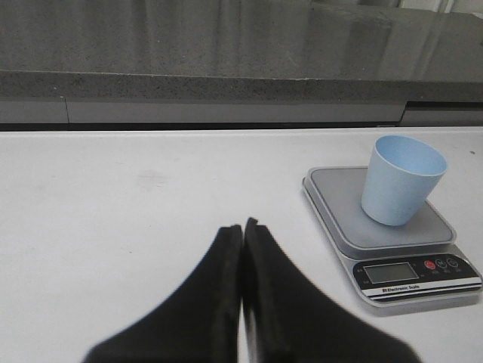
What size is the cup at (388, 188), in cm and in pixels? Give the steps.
Real span ≈ 10.2 cm
Endpoints: (370, 216), (420, 141)
Span in pixels = √((420 - 370)² + (216 - 141)²) = 90 px
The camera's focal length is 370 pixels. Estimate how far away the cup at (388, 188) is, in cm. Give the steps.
Distance from the camera = focal length × real span / span in pixels = 370 × 10.2 / 90 = 41.9 cm
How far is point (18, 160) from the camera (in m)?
0.508
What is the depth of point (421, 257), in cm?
41.4
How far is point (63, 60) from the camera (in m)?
0.557
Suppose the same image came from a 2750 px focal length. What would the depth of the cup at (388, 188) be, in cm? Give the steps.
Distance from the camera = focal length × real span / span in pixels = 2750 × 10.2 / 90 = 311.7 cm
